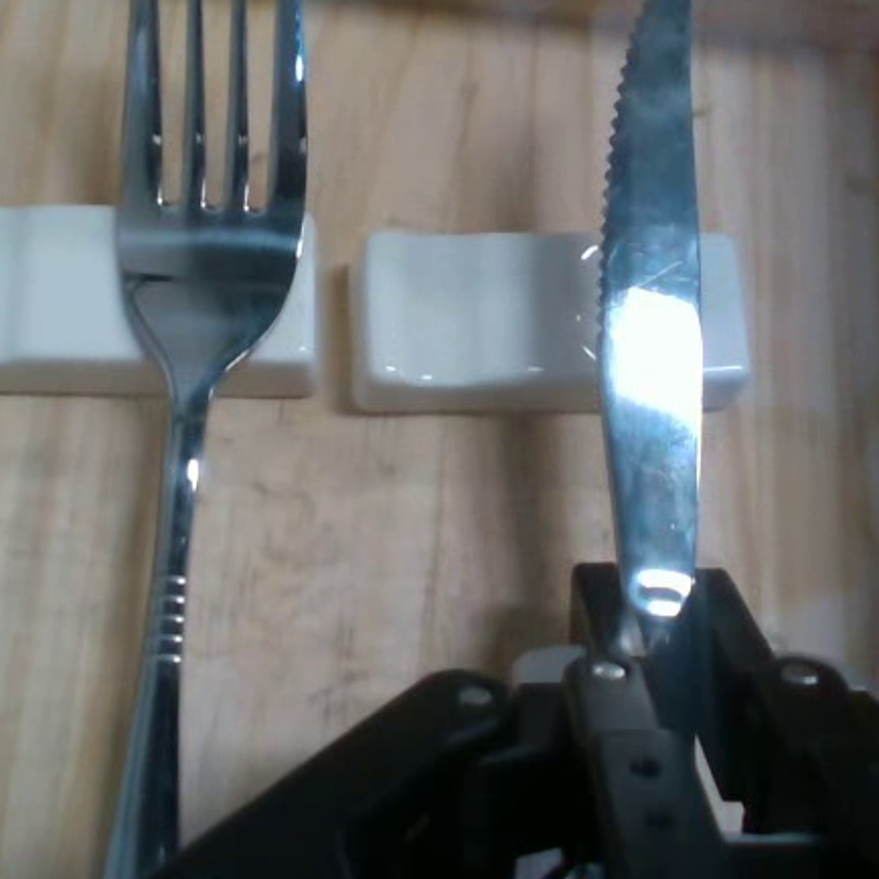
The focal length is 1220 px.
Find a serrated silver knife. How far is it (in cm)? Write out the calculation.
Location: (649, 361)
Endpoints: (602, 304), (699, 304)
Span in pixels = 699 - 602 = 97 px
Real span ≈ 1.4 cm
Distance from the camera = focal length · real span / span in pixels = 1220 · 1.4 / 97 = 17.6 cm
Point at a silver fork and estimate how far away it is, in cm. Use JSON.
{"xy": [209, 270], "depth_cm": 21.9}
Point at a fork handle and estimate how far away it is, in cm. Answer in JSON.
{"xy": [144, 827], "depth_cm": 20.7}
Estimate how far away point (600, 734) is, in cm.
12.1
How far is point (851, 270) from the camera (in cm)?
26.4
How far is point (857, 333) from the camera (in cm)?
25.9
